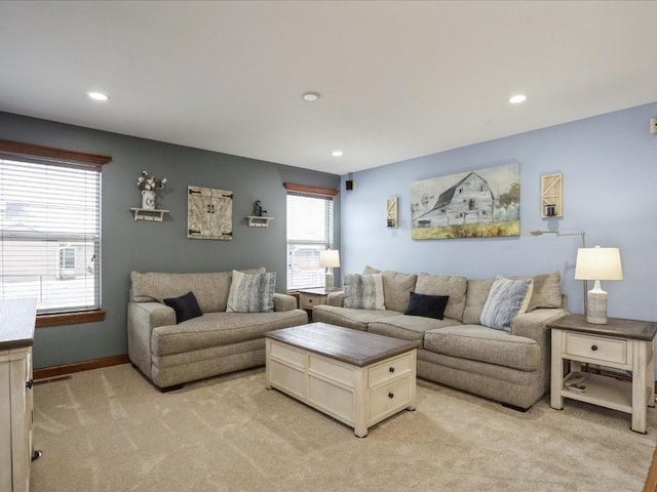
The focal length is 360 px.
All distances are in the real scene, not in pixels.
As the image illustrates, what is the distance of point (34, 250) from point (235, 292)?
195 cm

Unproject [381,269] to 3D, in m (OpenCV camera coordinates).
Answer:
(0.77, 0.34, 5.27)

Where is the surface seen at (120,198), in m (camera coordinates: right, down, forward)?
(-2.23, -0.51, 3.88)

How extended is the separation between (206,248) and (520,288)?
3.50m

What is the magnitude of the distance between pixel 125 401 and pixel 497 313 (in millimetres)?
3235

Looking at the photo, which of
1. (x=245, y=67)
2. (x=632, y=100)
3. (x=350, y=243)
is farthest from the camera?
(x=350, y=243)

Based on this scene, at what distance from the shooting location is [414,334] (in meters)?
3.33

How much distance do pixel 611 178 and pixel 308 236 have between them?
3713 mm

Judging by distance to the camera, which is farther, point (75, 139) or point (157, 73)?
point (75, 139)

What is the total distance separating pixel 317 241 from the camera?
5.71 m

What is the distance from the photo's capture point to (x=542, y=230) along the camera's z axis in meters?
3.69

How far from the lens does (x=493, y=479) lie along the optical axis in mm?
1898

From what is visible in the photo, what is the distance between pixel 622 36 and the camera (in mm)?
2086

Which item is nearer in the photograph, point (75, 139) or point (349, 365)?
point (349, 365)

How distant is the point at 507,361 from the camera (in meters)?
2.74

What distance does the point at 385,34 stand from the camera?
2.07 meters

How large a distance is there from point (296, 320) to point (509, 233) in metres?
2.50

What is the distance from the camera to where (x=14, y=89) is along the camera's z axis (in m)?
2.79

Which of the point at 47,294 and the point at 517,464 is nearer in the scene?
the point at 517,464

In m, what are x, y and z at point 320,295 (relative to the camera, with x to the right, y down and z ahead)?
(-0.10, 0.66, 4.81)

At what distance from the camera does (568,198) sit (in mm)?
3510

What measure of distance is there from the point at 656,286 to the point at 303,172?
13.9 ft

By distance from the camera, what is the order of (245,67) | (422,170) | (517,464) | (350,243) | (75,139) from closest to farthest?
(517,464)
(245,67)
(75,139)
(422,170)
(350,243)
